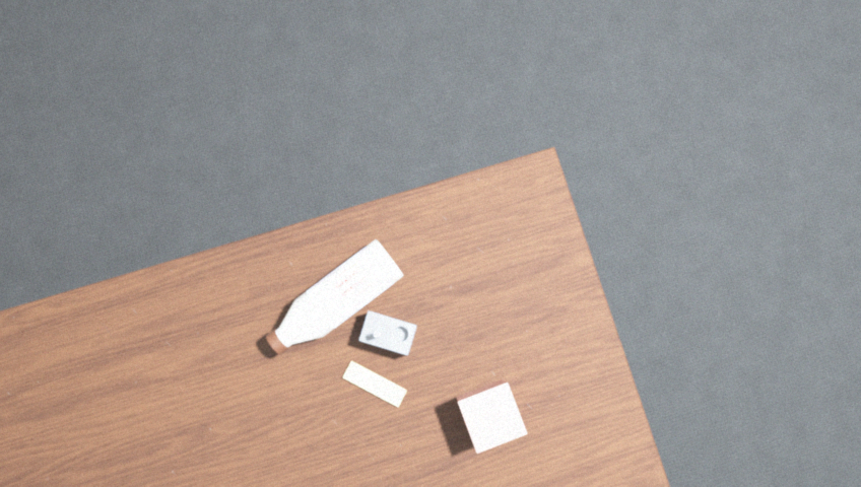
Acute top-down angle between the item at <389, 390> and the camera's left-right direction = 27°
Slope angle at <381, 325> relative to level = 0°
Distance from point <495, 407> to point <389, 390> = 140 mm
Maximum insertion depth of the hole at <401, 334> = 13 mm
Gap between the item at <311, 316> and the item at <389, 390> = 48 mm
